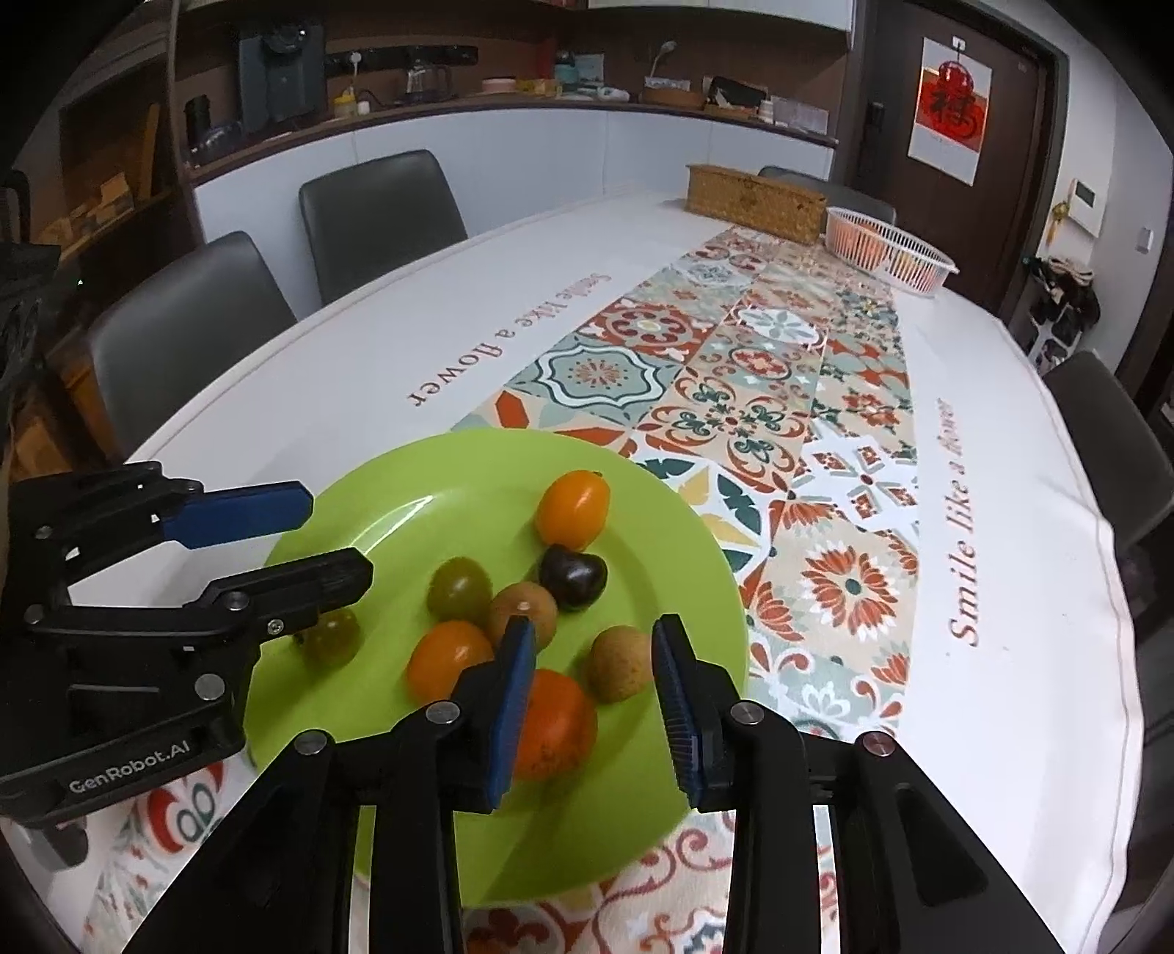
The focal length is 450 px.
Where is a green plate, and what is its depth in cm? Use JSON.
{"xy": [382, 514], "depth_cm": 21.0}
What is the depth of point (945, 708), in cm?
15.7
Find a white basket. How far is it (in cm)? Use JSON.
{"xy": [892, 250], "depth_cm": 54.7}
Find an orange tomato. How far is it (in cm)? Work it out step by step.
Pixel: (573, 508)
Opposite edges: (539, 503), (607, 515)
Size in the image = sqrt((607 - 539)**2 + (515 - 503)**2) = 69 px
True size ~ 3.0 cm
Depth = focal length * true size / size in the image = 450 * 3.0 / 69 = 19.6 cm
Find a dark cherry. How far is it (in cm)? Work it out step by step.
Pixel: (573, 577)
Opposite edges: (536, 572), (604, 589)
Size in the image = sqrt((604 - 536)**2 + (589 - 572)**2) = 70 px
True size ~ 2.8 cm
Depth = focal length * true size / size in the image = 450 * 2.8 / 70 = 18.0 cm
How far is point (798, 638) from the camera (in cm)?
18.7
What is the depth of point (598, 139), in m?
1.344
